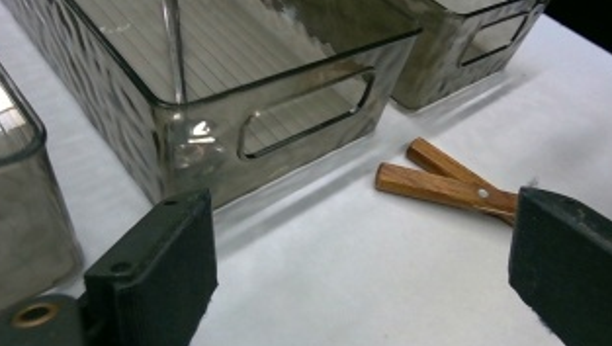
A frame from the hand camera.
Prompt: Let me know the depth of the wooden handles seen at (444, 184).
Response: Close to 24.1 centimeters.

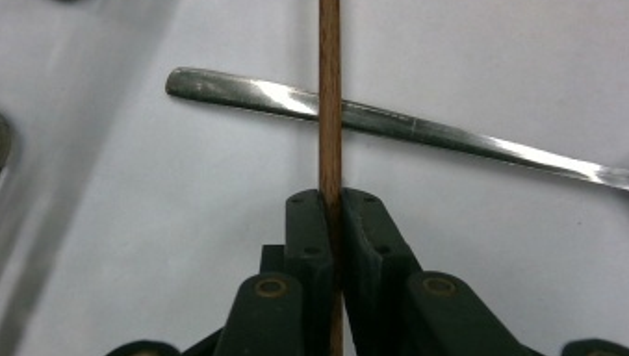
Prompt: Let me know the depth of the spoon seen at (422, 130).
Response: Close to 11.6 centimeters.

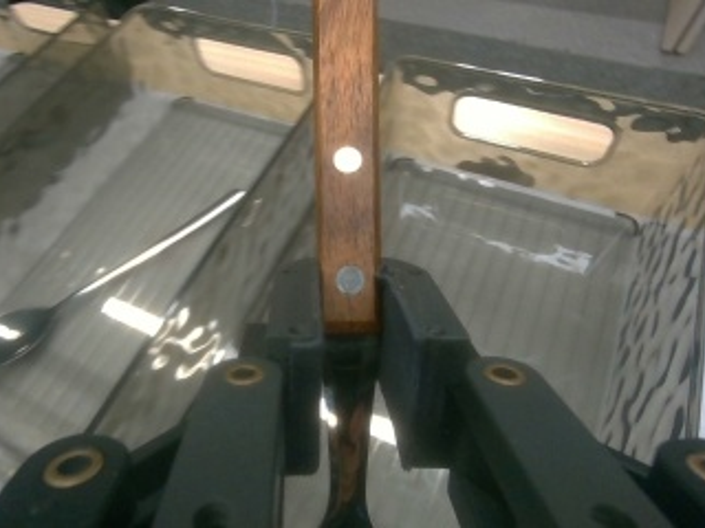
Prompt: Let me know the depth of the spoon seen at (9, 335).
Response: Close to 24.7 centimeters.

